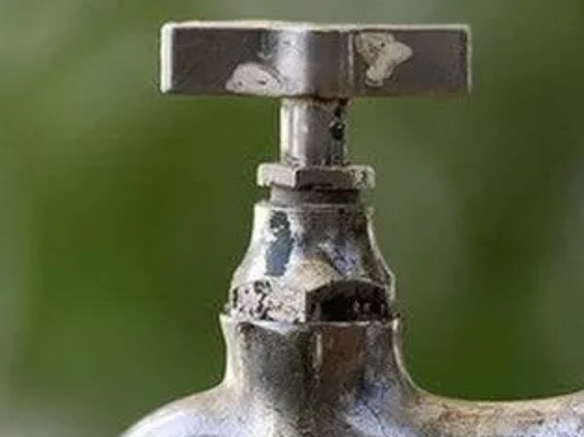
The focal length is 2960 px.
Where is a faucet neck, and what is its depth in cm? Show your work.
Location: (313, 264)
Opposite edges: (233, 272), (385, 261)
Apparent span = √((385 − 233)² + (272 − 261)²) = 152 px
True span ≈ 2.3 cm
Distance from the camera = focal length × true span ÷ apparent span = 2960 × 2.3 ÷ 152 = 44.8 cm
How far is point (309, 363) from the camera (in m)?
0.45
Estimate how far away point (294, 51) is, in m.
0.44
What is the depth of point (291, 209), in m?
0.45
